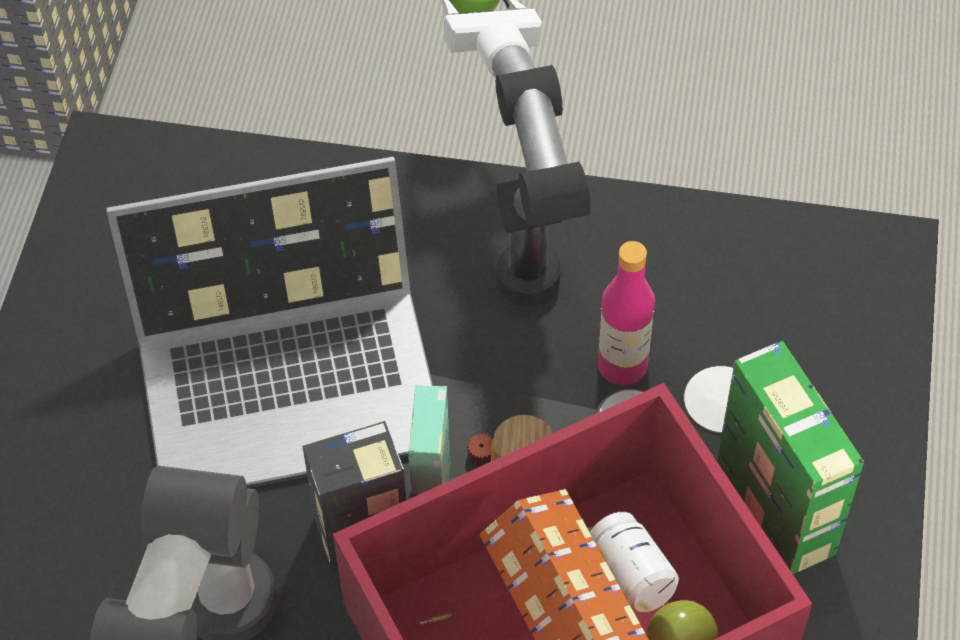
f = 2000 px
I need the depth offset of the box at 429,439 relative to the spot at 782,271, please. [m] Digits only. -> -0.33
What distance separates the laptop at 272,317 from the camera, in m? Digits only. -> 2.43
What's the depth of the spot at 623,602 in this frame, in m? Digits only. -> 2.06
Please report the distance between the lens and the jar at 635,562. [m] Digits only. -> 2.08
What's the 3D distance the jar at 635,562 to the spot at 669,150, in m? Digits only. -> 1.63
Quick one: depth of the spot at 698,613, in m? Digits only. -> 2.14
